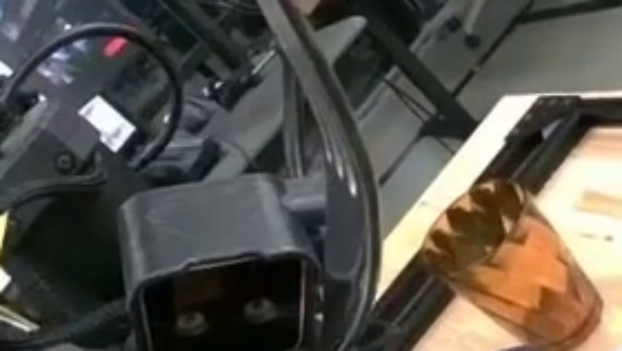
The real-world width of the cup is close to 7.2cm.
The estimated length of the cup is 13.5cm.
